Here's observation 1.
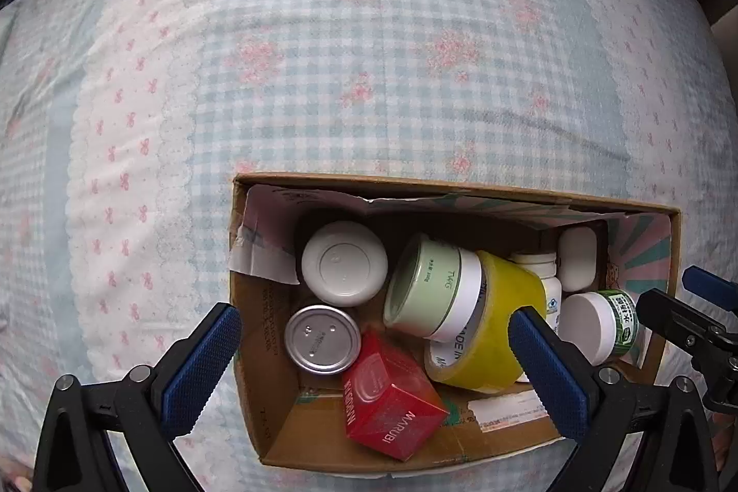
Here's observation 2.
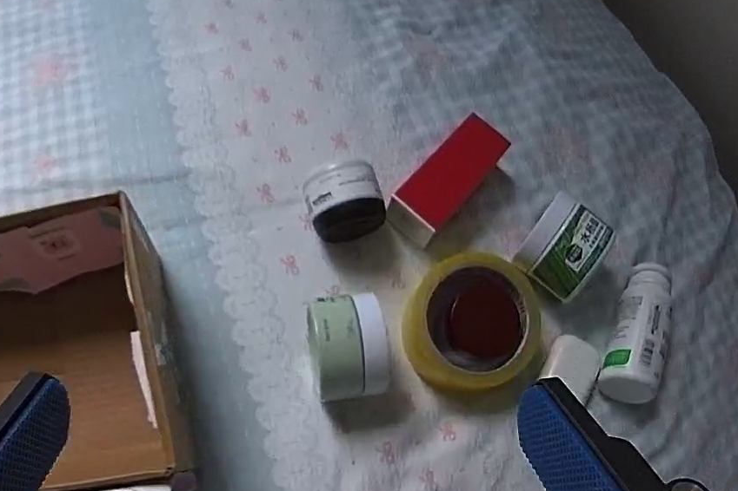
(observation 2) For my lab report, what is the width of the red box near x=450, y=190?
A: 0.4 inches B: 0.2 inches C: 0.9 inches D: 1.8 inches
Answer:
D
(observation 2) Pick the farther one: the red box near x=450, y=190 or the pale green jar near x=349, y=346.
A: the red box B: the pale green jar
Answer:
A
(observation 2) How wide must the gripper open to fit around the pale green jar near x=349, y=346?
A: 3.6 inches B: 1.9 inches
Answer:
B
